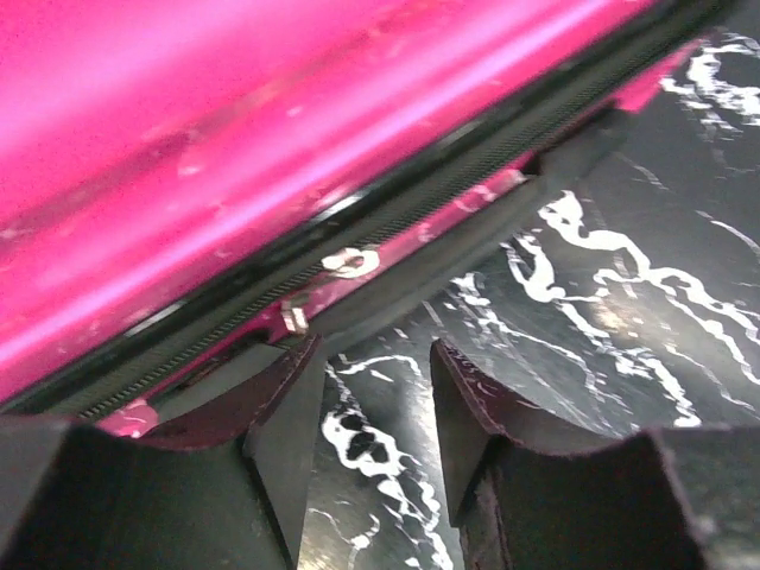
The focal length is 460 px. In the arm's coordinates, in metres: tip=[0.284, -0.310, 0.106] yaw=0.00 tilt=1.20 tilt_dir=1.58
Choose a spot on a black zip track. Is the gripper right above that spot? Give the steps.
Black zip track: at (120, 371)
Going straight down, the gripper lands at: (379, 387)
Offset right in the image: about -0.065 m
Offset up in the image: about -0.013 m, after correcting for the viewing angle (in raw pixels, the point is above the landing spot)
Image right, in the arm's axes = (cos(yaw), sin(yaw)) = (cos(0.00), sin(0.00)) = (1.000, 0.000)
Image up, in the arm's axes = (-sin(yaw), cos(yaw)) = (0.000, 1.000)
Move = offset right * image right + offset up * image up = -0.065 * (1.000, 0.000) + (-0.013) * (0.000, 1.000) = (-0.065, -0.013) m
New position = tip + move = (0.284, -0.310) + (-0.065, -0.013) = (0.219, -0.323) m
Length of the move = sqrt((-0.065)^2 + (-0.013)^2) = 0.066 m
Lined up (within 0.02 m)? 0.066 >= 0.02, so no
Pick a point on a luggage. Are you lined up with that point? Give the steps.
Luggage: at (235, 175)
Going straight down, the gripper lands at: (379, 387)
Offset right in the image: about -0.027 m
Offset up in the image: about 0.020 m
Image right, in the arm's axes = (cos(yaw), sin(yaw)) = (cos(0.00), sin(0.00)) = (1.000, 0.000)
Image up, in the arm's axes = (-sin(yaw), cos(yaw)) = (0.000, 1.000)
Move = offset right * image right + offset up * image up = -0.027 * (1.000, 0.000) + 0.020 * (0.000, 1.000) = (-0.027, 0.020) m
New position = tip + move = (0.284, -0.310) + (-0.027, 0.020) = (0.257, -0.290) m
Length of the move = sqrt((-0.027)^2 + 0.020^2) = 0.034 m
Lined up (within 0.02 m)? 0.034 >= 0.02, so no
